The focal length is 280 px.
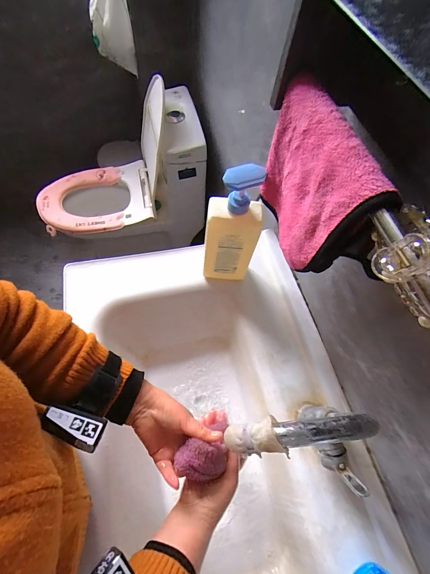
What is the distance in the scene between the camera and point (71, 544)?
0.298 meters

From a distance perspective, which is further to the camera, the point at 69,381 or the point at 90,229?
the point at 90,229

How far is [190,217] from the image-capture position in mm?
1202

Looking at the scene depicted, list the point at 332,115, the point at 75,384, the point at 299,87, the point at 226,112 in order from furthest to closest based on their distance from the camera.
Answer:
1. the point at 226,112
2. the point at 75,384
3. the point at 299,87
4. the point at 332,115

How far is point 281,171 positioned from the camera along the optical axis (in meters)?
0.363

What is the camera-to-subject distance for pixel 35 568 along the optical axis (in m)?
0.180

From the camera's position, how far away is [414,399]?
346mm

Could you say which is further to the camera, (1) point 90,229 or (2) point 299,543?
(1) point 90,229

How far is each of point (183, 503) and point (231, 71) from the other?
1.075 metres

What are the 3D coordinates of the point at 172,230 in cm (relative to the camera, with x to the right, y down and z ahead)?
(-19.5, -25.8, 126.8)

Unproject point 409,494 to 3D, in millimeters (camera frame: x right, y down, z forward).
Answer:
(262, 278, 372)

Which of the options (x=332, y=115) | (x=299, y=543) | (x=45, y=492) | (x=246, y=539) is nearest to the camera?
(x=45, y=492)

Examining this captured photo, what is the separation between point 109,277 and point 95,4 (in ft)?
2.140

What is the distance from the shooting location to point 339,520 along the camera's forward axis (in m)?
0.433

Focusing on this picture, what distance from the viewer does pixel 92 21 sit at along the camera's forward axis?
2.507 ft

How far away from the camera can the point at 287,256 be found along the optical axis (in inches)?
14.23

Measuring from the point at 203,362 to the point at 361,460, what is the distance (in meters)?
0.345

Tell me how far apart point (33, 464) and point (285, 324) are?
484mm

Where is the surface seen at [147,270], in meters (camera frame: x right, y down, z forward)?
(-0.159, -0.038, 0.654)

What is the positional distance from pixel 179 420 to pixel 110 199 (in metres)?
1.246

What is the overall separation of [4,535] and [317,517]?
0.447 m

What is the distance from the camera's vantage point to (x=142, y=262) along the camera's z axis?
2.079ft

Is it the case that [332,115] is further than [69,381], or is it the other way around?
[69,381]
